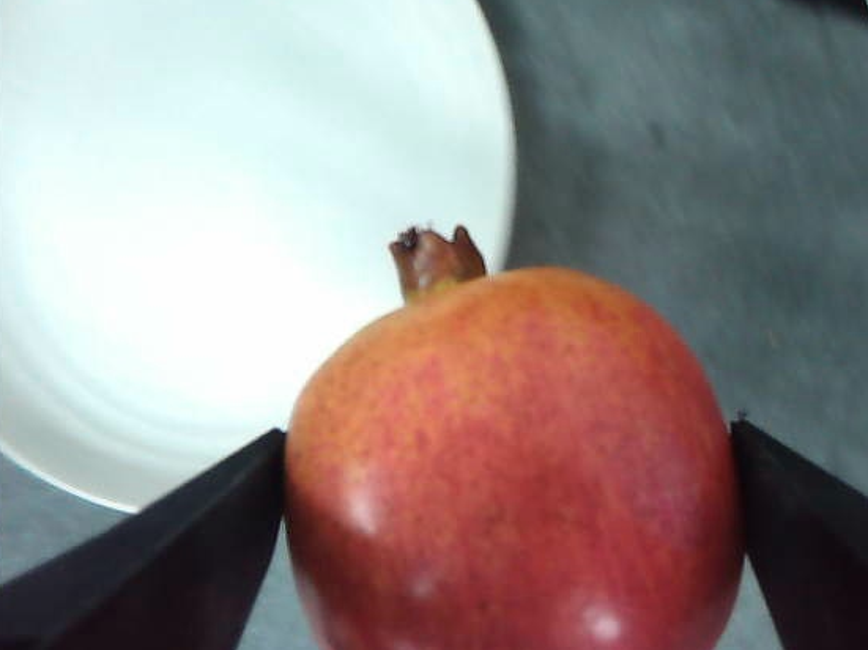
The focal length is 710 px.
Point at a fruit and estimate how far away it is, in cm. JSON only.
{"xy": [511, 482], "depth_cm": 9.3}
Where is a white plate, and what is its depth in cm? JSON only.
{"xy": [244, 92], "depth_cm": 22.6}
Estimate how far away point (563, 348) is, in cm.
10.1
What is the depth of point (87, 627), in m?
0.072
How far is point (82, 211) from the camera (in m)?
0.233
